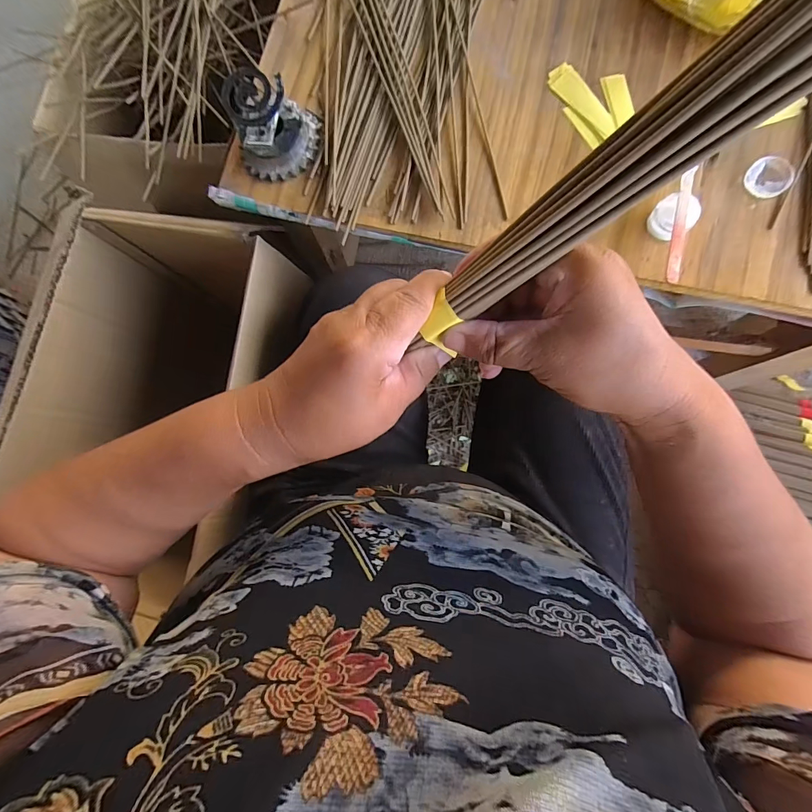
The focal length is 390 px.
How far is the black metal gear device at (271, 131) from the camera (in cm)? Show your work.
Opposite edges: (276, 74), (276, 182)
Real size ≈ 11.2 cm
Size in pixels = 182 − 74 = 108 px
Depth = focal length × real size ÷ size in pixels = 390 × 11.2 ÷ 108 = 40.4 cm
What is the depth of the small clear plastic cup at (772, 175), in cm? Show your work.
Opposite edges: (743, 177), (794, 177)
Real size ≈ 4.9 cm
Size in pixels = 794 − 743 = 51 px
Depth = focal length × real size ÷ size in pixels = 390 × 4.9 ÷ 51 = 37.5 cm
